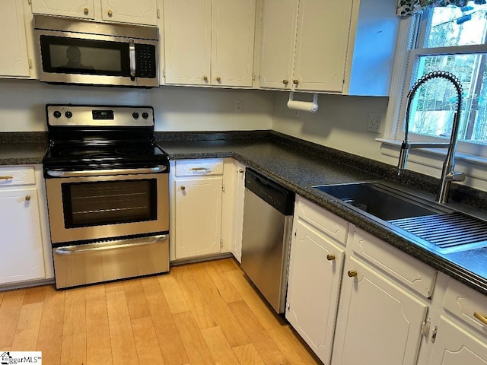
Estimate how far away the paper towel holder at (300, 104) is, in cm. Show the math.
Edge pixels: (287, 102), (318, 104)
Physical size ≈ 21.1 cm
Apparent size = √((318 - 287)² + (104 - 102)²) = 31 px
Focal length ≈ 370 px
Distance = focal length · physical size / apparent size = 370 · 21.1 / 31 = 251.8 cm
